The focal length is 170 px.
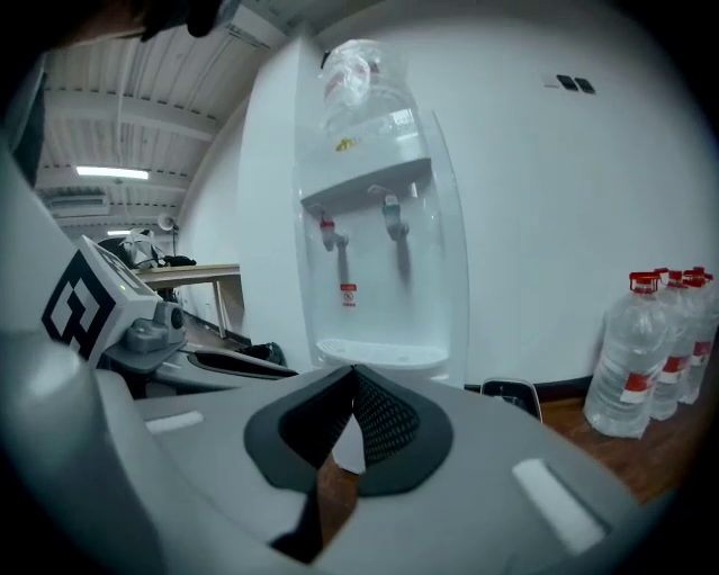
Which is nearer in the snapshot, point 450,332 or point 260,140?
point 450,332

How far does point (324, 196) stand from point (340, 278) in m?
0.15

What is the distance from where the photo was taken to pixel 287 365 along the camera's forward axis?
0.70 m

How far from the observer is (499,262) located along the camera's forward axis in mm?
359

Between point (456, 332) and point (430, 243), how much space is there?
0.13 m

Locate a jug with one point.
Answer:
(359, 74)

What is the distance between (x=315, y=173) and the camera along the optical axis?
0.27 m

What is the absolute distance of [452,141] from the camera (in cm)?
34.5

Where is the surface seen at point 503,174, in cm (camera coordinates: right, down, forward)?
(36.6, -28.3, 30.3)

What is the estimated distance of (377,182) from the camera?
24.4cm

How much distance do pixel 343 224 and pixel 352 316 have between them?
0.563 feet

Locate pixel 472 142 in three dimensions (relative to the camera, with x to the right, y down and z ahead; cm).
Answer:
(30.7, -39.3, 32.2)

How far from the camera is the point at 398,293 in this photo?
27.0 cm

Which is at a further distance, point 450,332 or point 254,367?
point 450,332

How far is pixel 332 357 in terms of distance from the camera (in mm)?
283

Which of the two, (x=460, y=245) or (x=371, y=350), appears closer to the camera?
(x=460, y=245)

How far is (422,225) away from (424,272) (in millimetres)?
71

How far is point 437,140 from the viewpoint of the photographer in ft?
0.60
